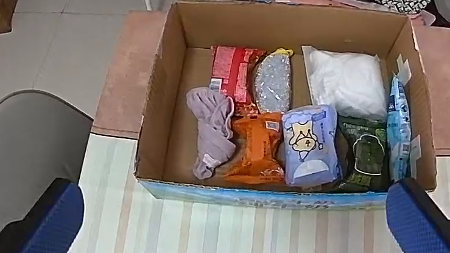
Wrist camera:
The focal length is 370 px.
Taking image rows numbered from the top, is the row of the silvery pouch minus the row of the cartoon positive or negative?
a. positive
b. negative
b
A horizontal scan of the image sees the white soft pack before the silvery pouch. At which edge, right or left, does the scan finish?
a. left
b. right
a
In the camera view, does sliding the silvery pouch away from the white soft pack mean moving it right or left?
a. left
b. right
a
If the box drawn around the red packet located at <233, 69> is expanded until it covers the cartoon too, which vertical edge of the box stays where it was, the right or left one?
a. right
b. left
b
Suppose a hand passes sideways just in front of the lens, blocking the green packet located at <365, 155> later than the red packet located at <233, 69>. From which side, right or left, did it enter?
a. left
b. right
a
